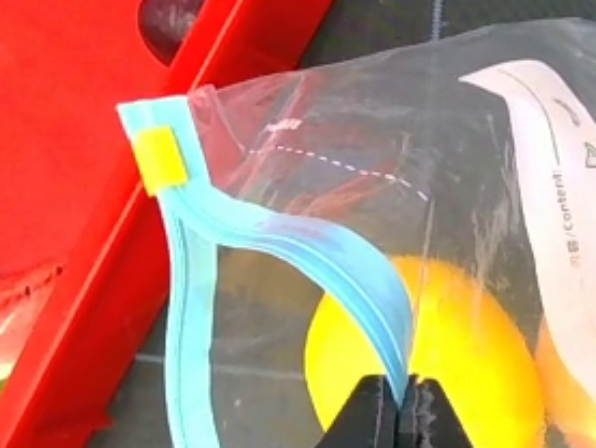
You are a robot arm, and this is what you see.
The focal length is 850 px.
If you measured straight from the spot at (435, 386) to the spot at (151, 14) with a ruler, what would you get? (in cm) 23.3
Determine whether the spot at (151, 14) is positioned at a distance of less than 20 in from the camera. yes
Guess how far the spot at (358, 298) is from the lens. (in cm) 13.5
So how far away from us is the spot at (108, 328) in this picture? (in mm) 344
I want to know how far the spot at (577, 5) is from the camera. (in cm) 30.5
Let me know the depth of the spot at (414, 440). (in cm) 10.9
